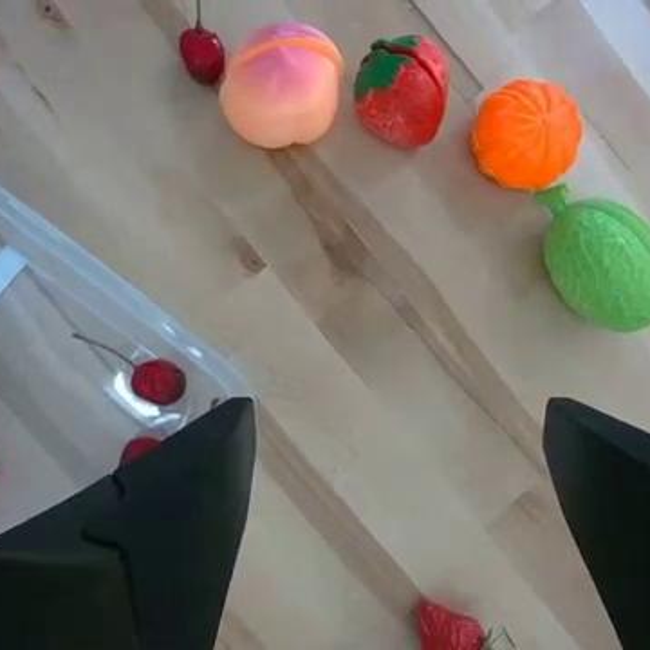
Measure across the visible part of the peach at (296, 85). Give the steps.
Actual size: about 5.2 cm
Edge pixels: (219, 85), (340, 85)
Size in the image = 340 - 219 = 121 px
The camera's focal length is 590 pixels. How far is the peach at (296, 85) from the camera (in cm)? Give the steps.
Depth = focal length * actual size / size in the image = 590 * 5.2 / 121 = 25.4 cm
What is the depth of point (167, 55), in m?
0.280
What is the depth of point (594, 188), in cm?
31.4
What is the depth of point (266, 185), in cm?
28.6
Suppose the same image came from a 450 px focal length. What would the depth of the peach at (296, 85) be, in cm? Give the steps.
Depth = focal length * actual size / size in the image = 450 * 5.2 / 121 = 19.3 cm
